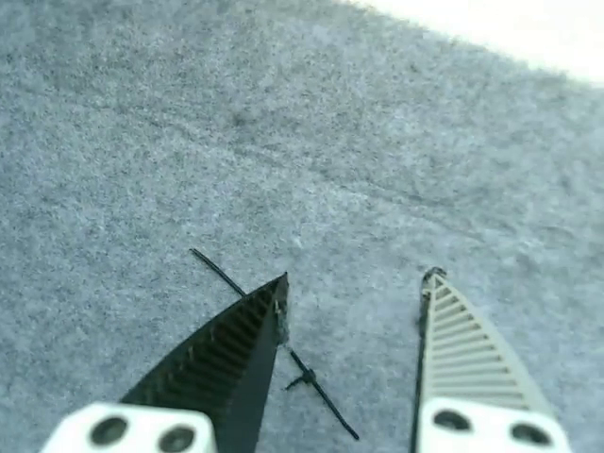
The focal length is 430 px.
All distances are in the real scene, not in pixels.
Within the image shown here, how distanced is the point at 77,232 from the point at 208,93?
0.085 m

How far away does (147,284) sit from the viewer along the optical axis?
18.8 centimetres

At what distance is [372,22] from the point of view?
157 millimetres

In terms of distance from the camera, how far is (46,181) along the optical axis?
0.618ft

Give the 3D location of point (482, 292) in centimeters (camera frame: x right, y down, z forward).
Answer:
(7.0, 2.6, 16.4)

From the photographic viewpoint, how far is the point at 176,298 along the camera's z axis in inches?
7.34

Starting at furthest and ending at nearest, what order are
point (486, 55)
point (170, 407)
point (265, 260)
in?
1. point (265, 260)
2. point (486, 55)
3. point (170, 407)

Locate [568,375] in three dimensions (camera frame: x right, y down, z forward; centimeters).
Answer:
(10.3, 5.8, 16.4)

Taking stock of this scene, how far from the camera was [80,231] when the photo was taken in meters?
0.189

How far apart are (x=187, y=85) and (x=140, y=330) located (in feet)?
0.357

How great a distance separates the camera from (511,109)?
0.153 m

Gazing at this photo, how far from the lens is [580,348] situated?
162mm

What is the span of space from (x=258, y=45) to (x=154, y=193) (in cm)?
7.4

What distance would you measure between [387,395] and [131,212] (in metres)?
0.133

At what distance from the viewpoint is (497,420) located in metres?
0.073

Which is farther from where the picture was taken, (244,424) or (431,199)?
(431,199)
